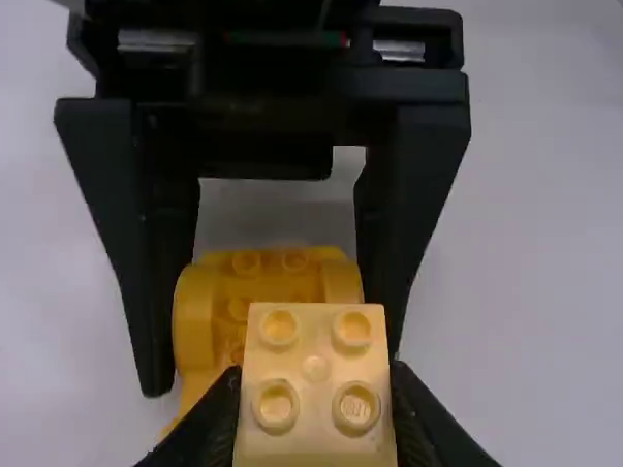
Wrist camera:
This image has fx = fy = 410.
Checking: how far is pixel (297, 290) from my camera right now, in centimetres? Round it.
From the lens, pixel (297, 290) is about 12 cm away.
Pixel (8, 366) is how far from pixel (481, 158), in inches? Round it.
The 3D distance between pixel (481, 158) and pixel (8, 366) comes to 8 in.
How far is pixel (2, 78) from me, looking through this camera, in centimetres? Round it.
In this image, the depth of pixel (2, 78) is roughly 22 cm.
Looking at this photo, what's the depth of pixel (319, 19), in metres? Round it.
The estimated depth of pixel (319, 19) from the camera is 0.09 m.
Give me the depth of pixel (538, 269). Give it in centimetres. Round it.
Seen from the camera, pixel (538, 269) lies at a depth of 16 cm.
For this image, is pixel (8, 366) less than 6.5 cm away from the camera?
no
